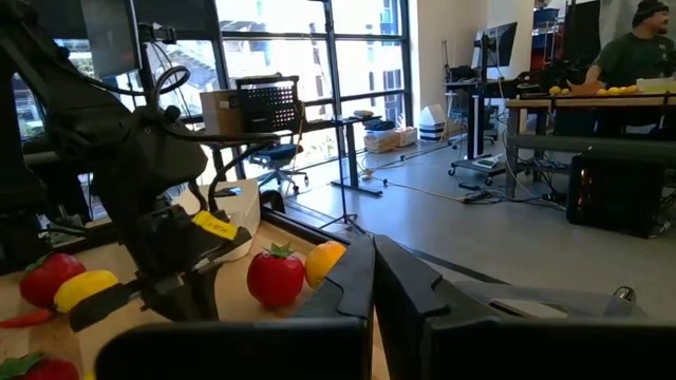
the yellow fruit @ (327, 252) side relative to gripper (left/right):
Left.
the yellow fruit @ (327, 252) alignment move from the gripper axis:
Left 31 millimetres, down 162 millimetres.
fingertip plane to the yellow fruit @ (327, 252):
271 millimetres.
